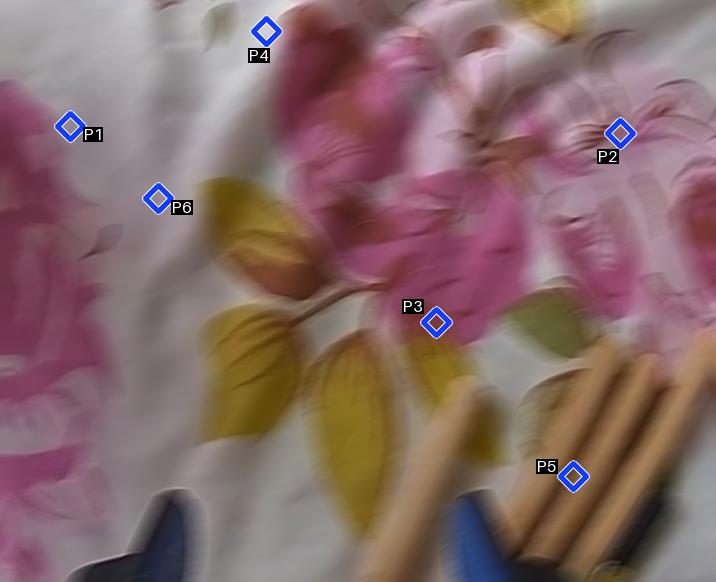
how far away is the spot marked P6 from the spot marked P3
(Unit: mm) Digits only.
75
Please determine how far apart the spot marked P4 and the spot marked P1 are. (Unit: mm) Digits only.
58
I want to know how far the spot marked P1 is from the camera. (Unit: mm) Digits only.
160
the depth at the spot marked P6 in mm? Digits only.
156
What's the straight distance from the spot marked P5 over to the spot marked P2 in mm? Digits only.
87
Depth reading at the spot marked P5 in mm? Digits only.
142
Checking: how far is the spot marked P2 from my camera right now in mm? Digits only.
156
